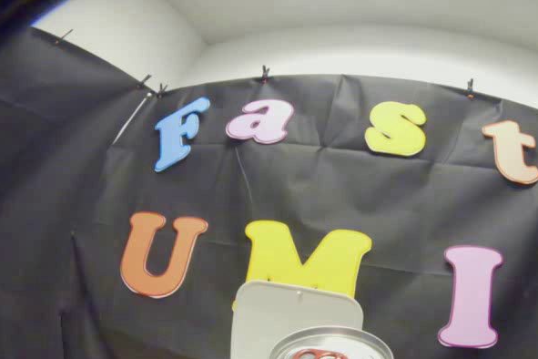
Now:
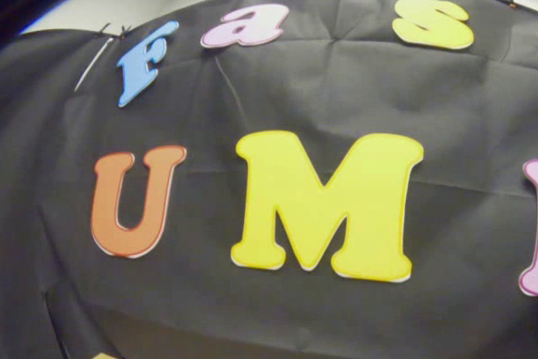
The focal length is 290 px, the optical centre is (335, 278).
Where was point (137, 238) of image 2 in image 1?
[160, 283]
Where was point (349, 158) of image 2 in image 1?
[321, 247]
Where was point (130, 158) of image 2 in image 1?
[162, 219]
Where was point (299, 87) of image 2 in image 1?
[293, 188]
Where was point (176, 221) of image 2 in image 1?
[193, 277]
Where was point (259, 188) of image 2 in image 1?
[258, 262]
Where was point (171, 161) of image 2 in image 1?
[195, 230]
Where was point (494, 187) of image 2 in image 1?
[422, 268]
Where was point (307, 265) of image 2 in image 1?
hidden
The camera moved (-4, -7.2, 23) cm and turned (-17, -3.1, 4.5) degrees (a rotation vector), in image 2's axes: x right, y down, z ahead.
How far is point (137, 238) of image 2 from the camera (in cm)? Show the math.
Match in image 1: (160, 283)
Lens distortion: too large to triangulate
Depth by eye ≈ 57.3 cm
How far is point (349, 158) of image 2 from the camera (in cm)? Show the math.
Match in image 1: (321, 247)
Lens distortion: too large to triangulate
Depth by eye ≈ 49.2 cm
